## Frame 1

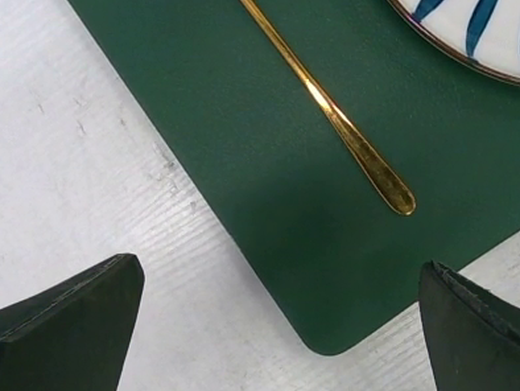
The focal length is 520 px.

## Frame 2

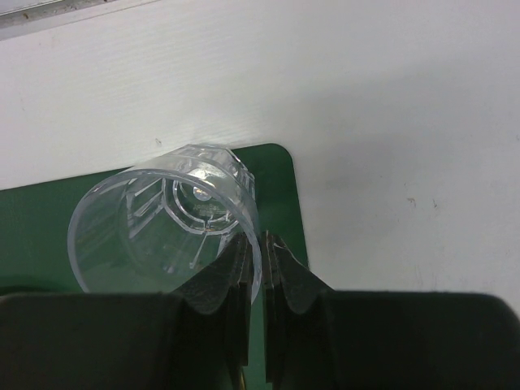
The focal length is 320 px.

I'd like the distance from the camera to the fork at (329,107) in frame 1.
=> 9.2 in
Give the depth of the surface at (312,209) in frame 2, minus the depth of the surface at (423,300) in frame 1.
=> 3.2 in
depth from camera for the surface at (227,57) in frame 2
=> 8.4 in
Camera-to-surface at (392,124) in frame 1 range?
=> 9.1 in
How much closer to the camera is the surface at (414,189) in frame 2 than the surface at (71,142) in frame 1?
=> 1.3 in
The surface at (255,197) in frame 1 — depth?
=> 9.4 in
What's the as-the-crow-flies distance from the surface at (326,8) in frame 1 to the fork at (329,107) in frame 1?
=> 1.7 in
